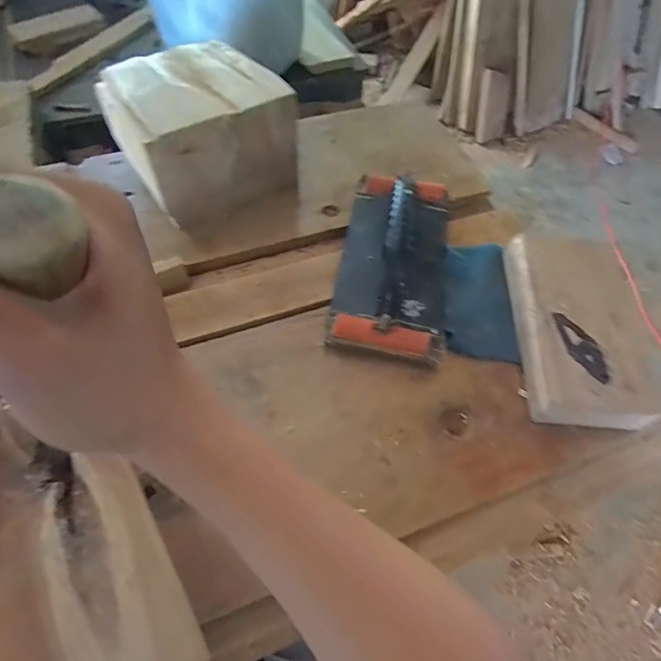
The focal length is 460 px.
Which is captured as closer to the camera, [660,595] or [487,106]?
[660,595]

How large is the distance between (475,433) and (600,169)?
215.6cm

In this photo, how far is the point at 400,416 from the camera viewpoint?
0.37m

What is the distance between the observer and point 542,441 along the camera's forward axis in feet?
1.21

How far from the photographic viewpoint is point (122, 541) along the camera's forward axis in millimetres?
285

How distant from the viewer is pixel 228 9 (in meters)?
0.62

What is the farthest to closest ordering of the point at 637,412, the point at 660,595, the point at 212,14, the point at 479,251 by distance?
the point at 660,595 → the point at 212,14 → the point at 479,251 → the point at 637,412

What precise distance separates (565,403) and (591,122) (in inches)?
96.45

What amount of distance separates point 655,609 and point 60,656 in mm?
1320

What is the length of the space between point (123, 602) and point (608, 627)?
123.5 cm

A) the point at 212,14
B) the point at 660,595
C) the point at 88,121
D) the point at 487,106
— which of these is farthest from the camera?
the point at 487,106

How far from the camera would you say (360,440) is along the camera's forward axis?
359 mm

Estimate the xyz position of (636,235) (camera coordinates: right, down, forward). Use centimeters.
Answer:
(120.7, -37.5, 182.4)

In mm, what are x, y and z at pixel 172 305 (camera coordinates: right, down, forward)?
(-142, -22, 413)

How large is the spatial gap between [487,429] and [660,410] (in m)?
0.13

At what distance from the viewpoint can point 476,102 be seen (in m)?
2.08

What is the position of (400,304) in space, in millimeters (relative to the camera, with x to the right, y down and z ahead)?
(63, -24, 417)

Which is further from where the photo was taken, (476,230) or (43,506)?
(476,230)

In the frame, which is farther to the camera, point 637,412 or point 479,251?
point 479,251

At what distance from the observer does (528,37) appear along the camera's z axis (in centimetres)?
202.9

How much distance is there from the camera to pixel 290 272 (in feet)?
1.47

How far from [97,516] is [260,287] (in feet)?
0.74

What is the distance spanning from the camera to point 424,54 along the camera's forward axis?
213.8 cm
